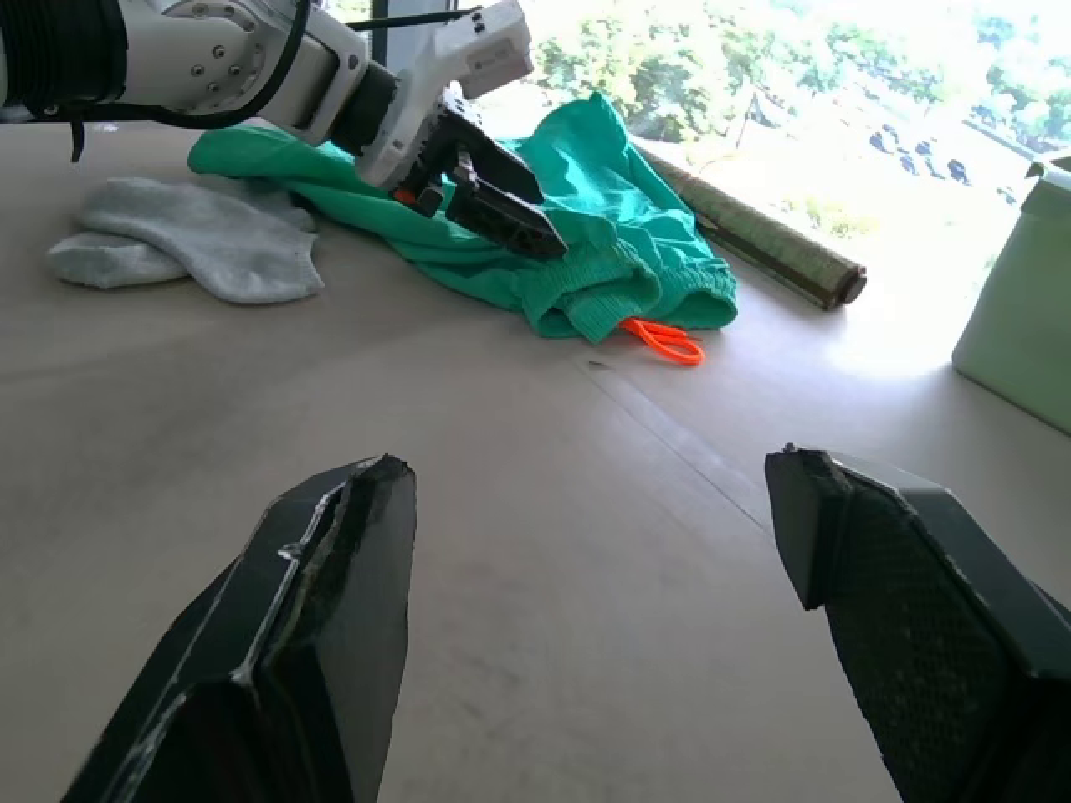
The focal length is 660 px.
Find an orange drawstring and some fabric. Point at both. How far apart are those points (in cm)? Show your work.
Orange drawstring: at (666, 342), depth ≈ 40.4 cm
Fabric: at (236, 235), depth ≈ 38.8 cm
Gap in the image plane ≈ 26.7 cm
Depth gap = 40.4 - 38.8 = 1.6 cm
Straight-line distance = √(gap in the image plane² + depth gap²) = √(26.7² + 1.6²) = 26.7 cm
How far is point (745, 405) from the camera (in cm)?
36.6
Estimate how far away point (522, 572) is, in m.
0.246
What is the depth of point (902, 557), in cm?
7.0
